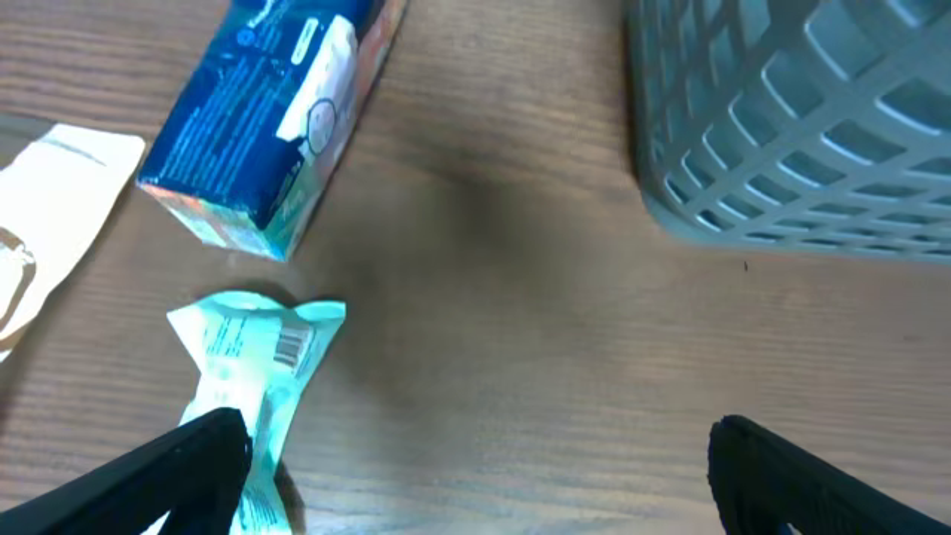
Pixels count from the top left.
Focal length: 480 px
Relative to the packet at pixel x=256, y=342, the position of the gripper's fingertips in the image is lower.
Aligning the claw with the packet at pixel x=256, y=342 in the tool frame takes 3.9in to the left and 2.1in down.
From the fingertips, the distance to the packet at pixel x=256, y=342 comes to 6.2in.
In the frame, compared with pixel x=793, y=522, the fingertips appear higher.
